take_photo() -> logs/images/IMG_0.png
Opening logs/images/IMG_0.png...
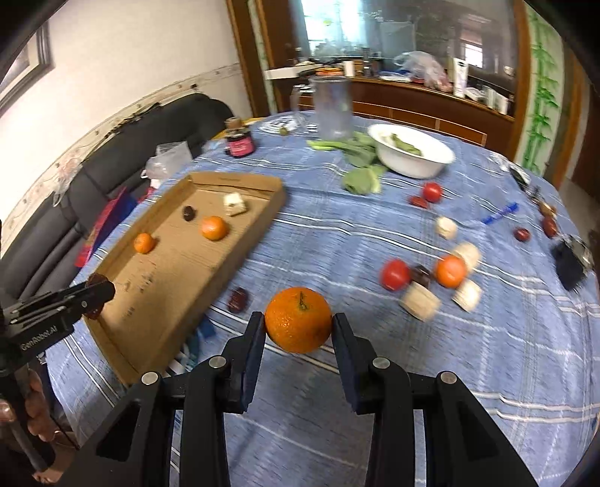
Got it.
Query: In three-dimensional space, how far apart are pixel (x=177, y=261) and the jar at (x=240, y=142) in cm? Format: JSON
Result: {"estimate_cm": 29.3}
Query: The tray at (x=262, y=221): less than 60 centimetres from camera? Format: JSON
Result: {"estimate": true}
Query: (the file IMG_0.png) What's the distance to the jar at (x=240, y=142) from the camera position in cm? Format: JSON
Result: {"estimate_cm": 42.9}
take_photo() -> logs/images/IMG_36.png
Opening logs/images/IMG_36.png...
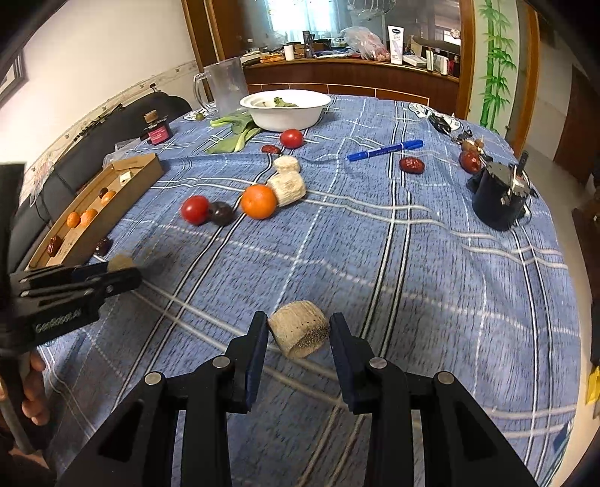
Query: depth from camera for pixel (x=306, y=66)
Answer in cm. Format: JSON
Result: {"estimate_cm": 70.0}
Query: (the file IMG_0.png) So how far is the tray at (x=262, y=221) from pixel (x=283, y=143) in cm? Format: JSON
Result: {"estimate_cm": 29.2}
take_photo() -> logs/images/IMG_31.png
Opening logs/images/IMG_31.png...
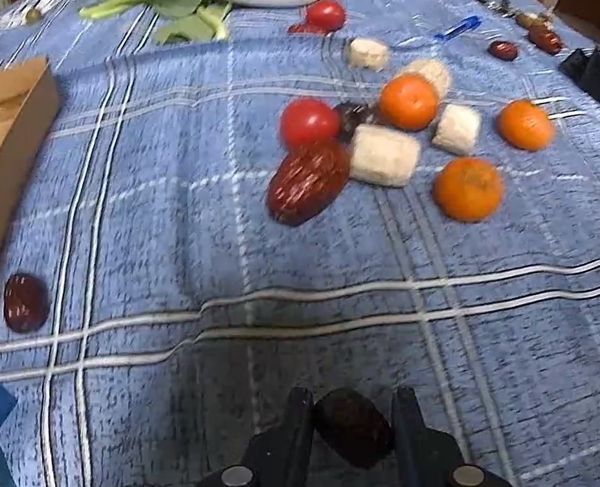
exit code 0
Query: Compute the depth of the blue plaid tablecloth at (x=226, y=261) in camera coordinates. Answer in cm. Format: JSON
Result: {"estimate_cm": 16.0}
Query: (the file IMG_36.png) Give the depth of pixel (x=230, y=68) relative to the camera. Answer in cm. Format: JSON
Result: {"estimate_cm": 32.9}
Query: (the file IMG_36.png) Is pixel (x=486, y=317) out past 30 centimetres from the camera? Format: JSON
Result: {"estimate": false}
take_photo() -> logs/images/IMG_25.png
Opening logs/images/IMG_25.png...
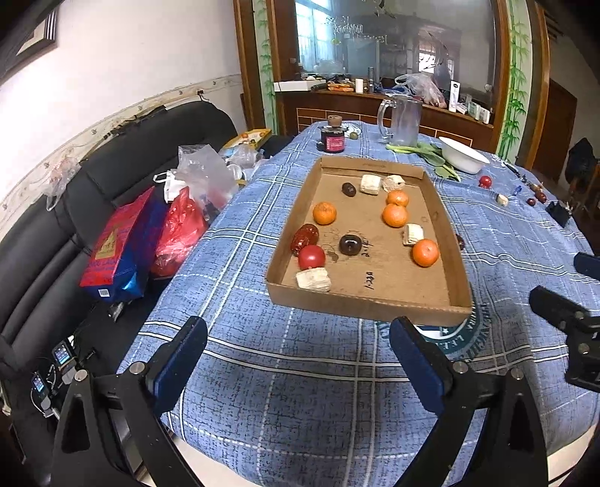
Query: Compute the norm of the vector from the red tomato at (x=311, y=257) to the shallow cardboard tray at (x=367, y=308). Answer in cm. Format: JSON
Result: {"estimate_cm": 8.1}
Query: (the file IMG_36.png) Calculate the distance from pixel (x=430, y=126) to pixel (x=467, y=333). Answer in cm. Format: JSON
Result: {"estimate_cm": 36.6}
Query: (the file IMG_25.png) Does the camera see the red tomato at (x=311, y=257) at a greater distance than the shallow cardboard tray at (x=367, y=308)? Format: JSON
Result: {"estimate": true}
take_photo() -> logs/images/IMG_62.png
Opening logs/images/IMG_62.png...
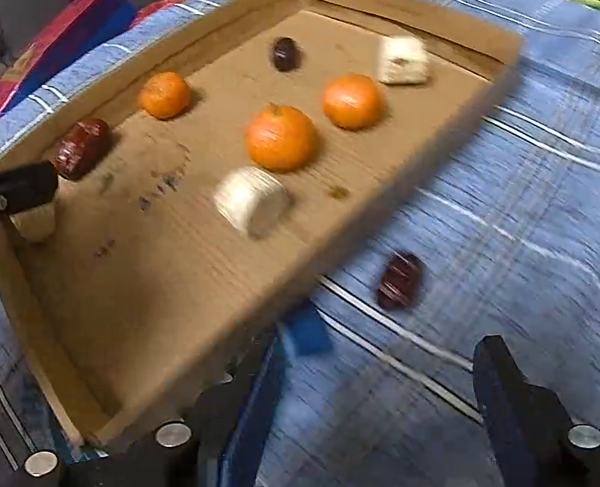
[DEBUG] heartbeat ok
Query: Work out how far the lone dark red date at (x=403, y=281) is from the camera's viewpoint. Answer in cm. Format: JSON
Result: {"estimate_cm": 18.8}
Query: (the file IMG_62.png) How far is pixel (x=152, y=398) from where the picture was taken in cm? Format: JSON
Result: {"estimate_cm": 15.2}
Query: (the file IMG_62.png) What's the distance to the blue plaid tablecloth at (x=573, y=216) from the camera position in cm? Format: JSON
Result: {"estimate_cm": 20.3}
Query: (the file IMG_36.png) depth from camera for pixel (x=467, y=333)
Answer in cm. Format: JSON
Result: {"estimate_cm": 12.1}
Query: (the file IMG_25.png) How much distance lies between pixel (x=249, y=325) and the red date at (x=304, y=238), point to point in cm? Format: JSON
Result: {"estimate_cm": 11.5}
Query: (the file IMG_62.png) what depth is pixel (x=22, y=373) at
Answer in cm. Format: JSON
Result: {"estimate_cm": 20.3}
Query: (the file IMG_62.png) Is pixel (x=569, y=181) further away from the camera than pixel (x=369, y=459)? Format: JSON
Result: {"estimate": true}
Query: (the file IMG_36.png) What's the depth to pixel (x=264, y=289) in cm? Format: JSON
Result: {"estimate_cm": 16.9}
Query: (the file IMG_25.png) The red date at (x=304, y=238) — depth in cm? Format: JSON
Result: {"estimate_cm": 26.5}
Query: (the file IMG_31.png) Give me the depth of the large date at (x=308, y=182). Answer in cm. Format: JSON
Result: {"estimate_cm": 16.4}
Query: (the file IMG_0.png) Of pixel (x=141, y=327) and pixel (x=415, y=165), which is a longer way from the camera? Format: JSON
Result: {"estimate": "pixel (x=415, y=165)"}
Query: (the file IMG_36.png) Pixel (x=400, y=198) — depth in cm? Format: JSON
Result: {"estimate_cm": 20.3}
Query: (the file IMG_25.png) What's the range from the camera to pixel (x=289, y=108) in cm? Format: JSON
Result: {"estimate_cm": 118.2}
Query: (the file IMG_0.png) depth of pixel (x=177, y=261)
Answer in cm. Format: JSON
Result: {"estimate_cm": 27.5}
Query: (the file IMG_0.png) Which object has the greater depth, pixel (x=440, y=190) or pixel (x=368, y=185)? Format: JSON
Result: {"estimate": "pixel (x=368, y=185)"}
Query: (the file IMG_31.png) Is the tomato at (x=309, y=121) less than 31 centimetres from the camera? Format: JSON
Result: {"estimate": true}
